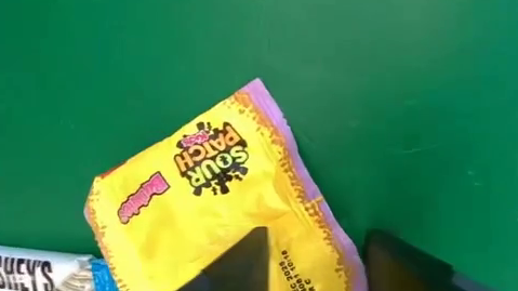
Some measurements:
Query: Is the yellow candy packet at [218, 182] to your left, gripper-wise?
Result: Yep
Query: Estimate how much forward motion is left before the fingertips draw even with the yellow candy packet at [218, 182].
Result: 0.6 cm
